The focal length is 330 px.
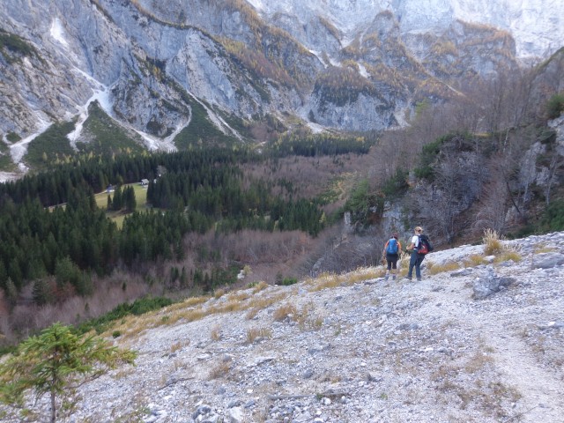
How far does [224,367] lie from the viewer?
28.4 ft

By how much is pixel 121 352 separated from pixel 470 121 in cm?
5819

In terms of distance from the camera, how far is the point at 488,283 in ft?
30.2

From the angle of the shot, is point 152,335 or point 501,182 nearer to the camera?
point 152,335

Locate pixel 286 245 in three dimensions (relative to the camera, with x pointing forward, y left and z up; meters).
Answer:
(62.66, -0.92, -6.42)

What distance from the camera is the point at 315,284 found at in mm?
16031

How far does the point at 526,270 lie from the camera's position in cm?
1015

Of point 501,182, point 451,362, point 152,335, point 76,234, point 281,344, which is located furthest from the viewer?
point 76,234

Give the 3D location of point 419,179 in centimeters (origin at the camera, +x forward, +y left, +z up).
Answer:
(3609, -1504, 351)

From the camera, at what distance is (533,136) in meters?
28.8

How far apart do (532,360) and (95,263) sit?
187 feet

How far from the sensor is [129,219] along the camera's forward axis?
213 ft

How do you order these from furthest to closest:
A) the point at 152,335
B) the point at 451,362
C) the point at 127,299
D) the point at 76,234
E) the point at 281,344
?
the point at 76,234 → the point at 127,299 → the point at 152,335 → the point at 281,344 → the point at 451,362

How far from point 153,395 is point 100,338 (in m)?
2.52

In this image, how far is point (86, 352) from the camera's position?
640cm

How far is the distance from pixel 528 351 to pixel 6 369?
9.83 meters

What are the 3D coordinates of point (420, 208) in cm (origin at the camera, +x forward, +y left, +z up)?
(3441, -1443, 32)

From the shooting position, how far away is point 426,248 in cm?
1158

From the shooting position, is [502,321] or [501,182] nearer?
[502,321]

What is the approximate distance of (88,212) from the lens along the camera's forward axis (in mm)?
67562

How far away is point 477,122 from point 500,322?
53739 mm

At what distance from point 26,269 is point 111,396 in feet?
152

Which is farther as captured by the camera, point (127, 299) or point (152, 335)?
point (127, 299)
